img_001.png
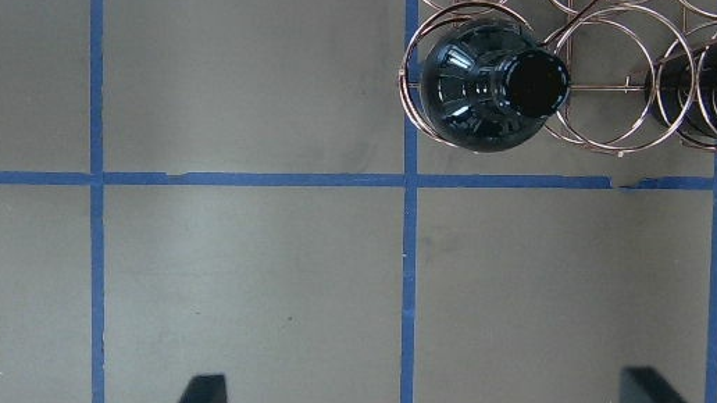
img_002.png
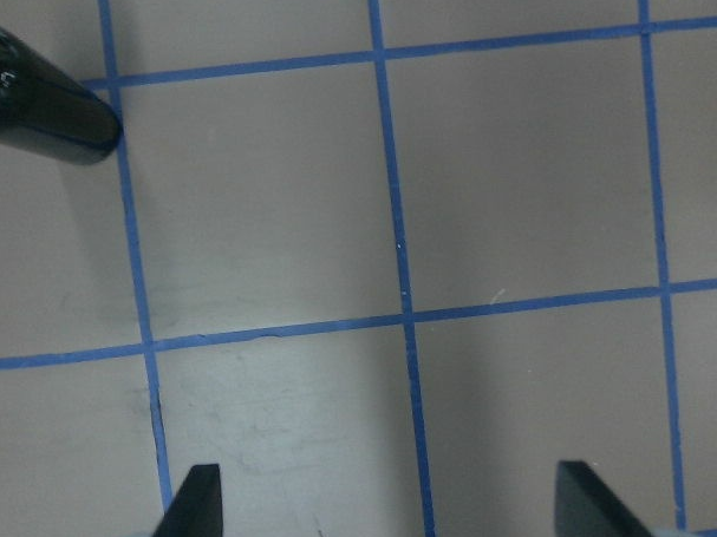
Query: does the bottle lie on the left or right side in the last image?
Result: left
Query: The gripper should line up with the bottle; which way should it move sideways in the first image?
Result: right
